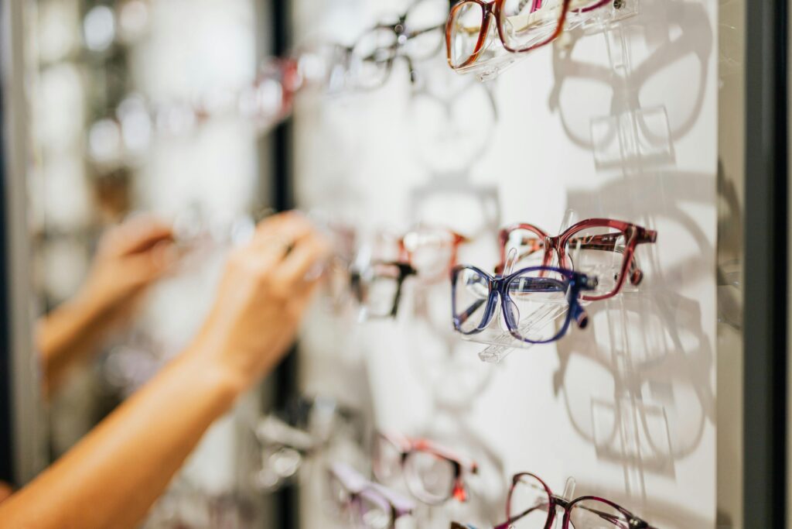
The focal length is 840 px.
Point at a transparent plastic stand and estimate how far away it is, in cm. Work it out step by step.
Location: (527, 324)
Endpoints: (490, 362), (575, 214)
Size in the image = √((575 − 490)² + (362 − 214)²) = 171 px
Actual size ≈ 13.9 cm
Depth = focal length × actual size / size in the image = 840 × 13.9 / 171 = 68.3 cm
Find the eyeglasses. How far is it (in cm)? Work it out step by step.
Location: (583, 251)
Endpoints: (500, 242), (654, 241)
Size in the image = √((654 − 500)² + (242 − 241)²) = 154 px
Actual size ≈ 12.1 cm
Depth = focal length × actual size / size in the image = 840 × 12.1 / 154 = 66.0 cm
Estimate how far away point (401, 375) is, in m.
0.953
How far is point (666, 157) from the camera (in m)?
0.658
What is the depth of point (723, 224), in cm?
63.4
